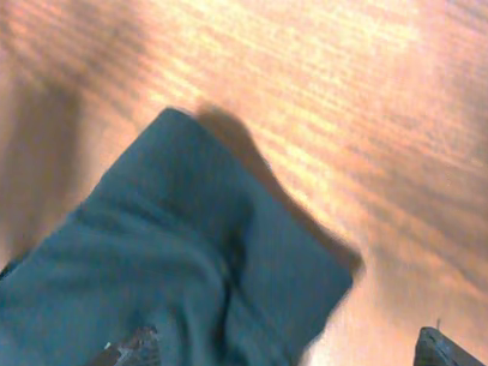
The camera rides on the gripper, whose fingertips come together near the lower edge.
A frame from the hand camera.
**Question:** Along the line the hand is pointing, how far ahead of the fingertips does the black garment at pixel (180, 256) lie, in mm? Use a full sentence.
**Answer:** The gripper's remaining advance to be level with the black garment at pixel (180, 256) is 146 millimetres.

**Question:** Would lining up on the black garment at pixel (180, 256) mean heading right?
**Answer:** no

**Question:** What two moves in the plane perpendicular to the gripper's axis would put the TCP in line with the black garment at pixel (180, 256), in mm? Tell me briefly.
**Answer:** Move 71 millimetres left and 58 millimetres down.

